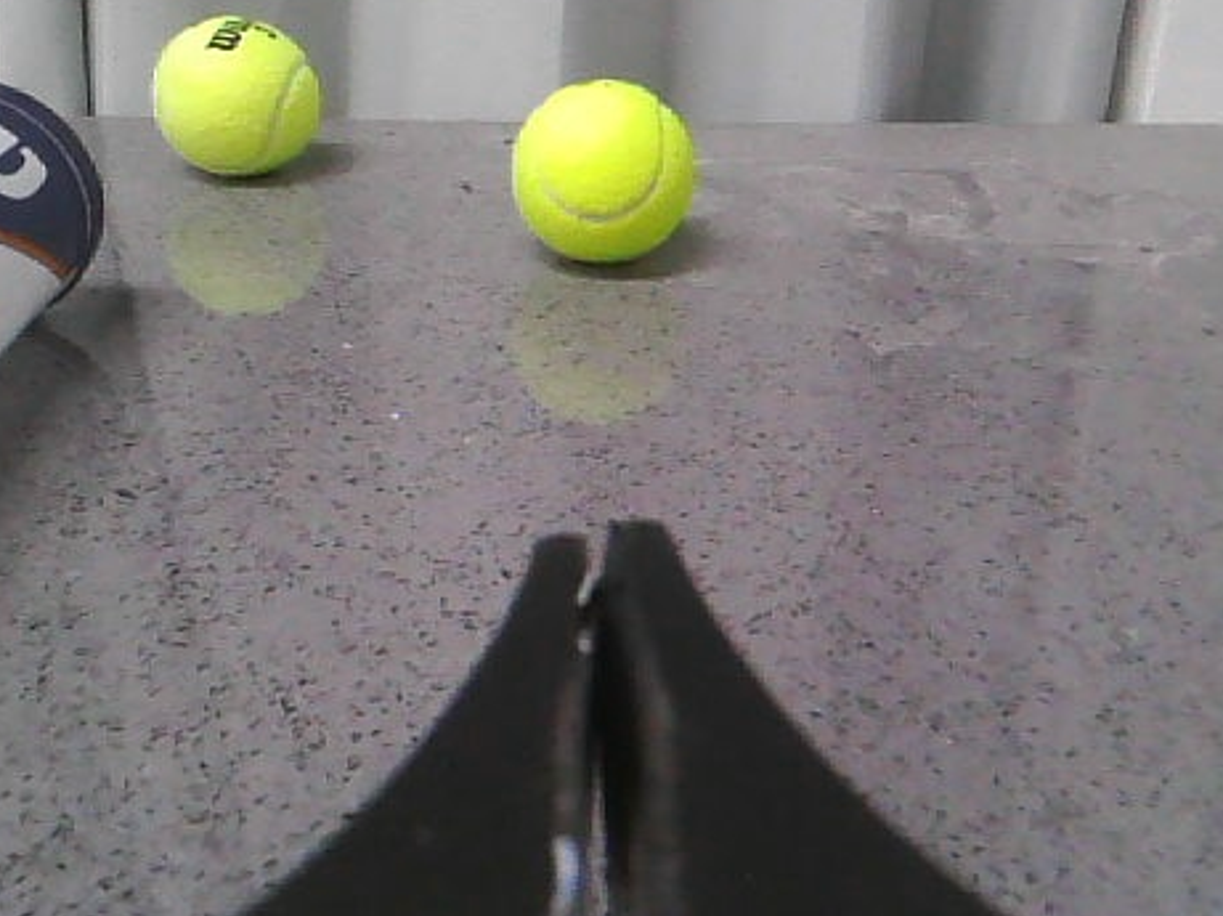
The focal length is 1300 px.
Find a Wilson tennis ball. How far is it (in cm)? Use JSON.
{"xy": [240, 99], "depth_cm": 53.4}
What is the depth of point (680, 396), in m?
0.382
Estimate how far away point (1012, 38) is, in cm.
71.5
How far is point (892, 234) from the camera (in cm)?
52.9
